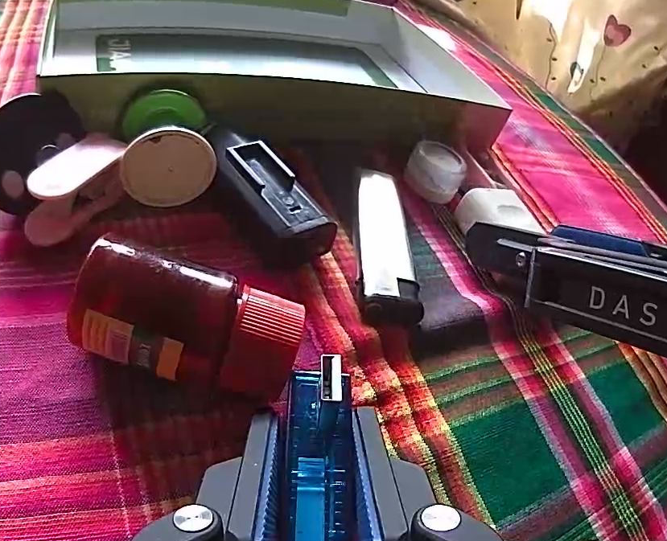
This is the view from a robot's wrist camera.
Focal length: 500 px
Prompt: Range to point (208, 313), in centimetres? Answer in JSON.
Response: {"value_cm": 11.4}

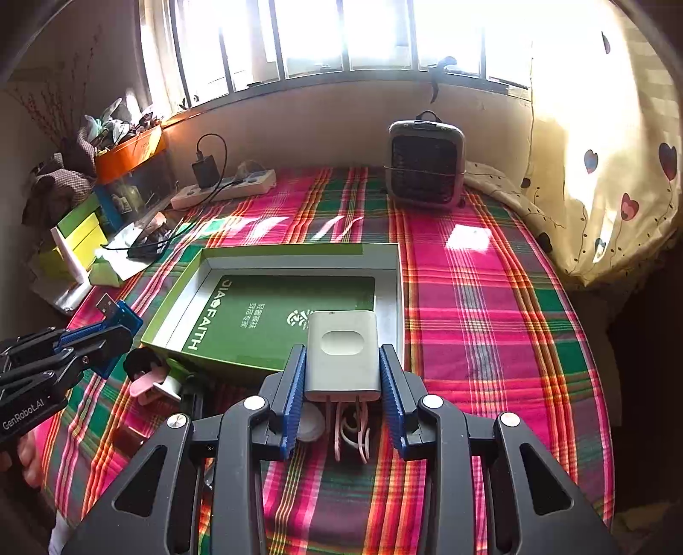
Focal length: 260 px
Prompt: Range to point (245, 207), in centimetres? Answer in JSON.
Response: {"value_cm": 44.8}

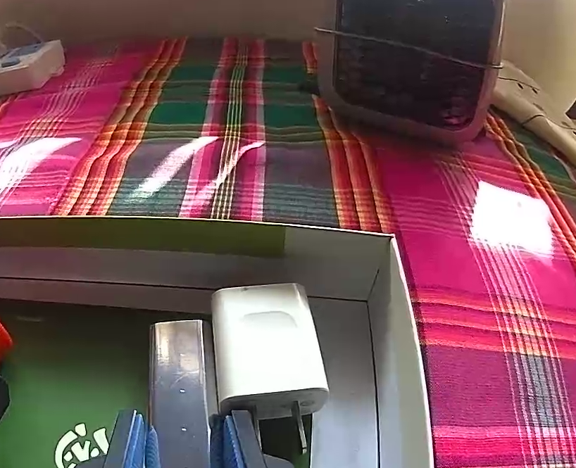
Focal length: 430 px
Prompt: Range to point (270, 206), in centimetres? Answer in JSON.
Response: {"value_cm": 21.2}

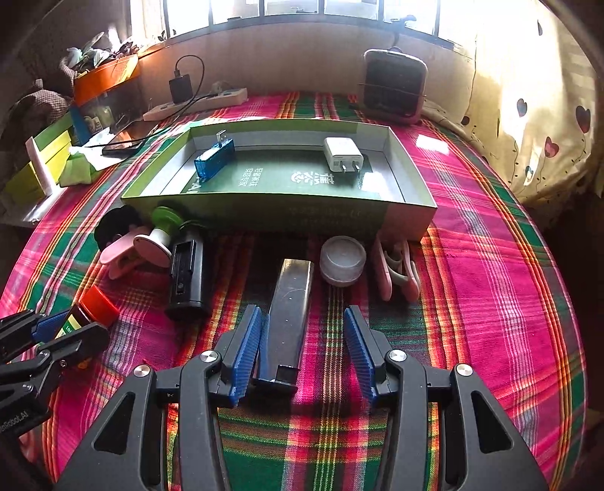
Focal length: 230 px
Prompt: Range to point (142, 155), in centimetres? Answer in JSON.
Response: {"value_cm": 27.6}

